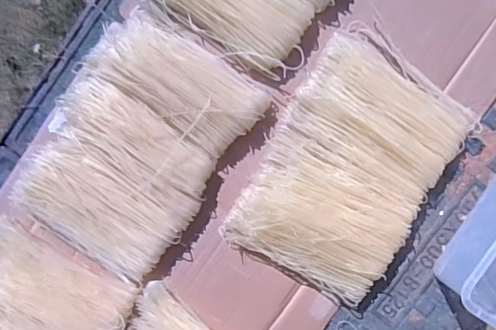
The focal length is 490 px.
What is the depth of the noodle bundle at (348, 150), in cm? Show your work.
Endpoints: (405, 59), (278, 268)
Physical size ≈ 35.4 cm
Apparent size = √((405 - 278)² + (268 - 59)²) = 245 px
Depth = focal length × physical size / apparent size = 490 × 35.4 / 245 = 70.8 cm
